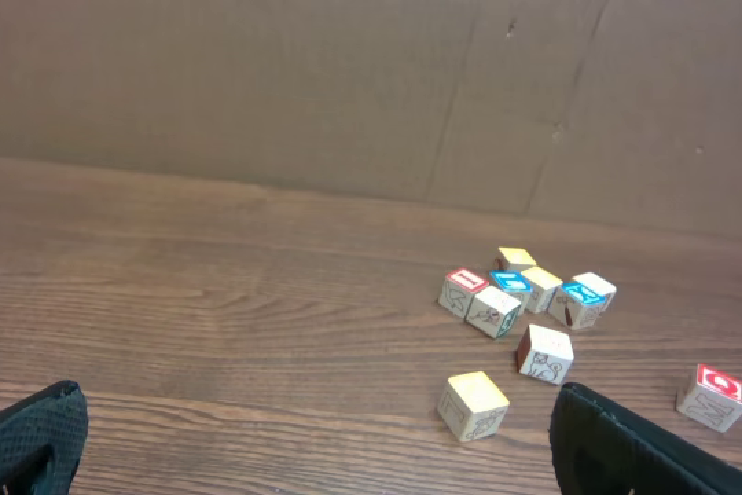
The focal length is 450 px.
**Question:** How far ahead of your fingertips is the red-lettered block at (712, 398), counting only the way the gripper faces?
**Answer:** 16.6cm in the pointing direction.

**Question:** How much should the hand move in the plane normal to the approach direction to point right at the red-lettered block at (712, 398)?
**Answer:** The gripper should go 28.5cm right and 16.2cm down.

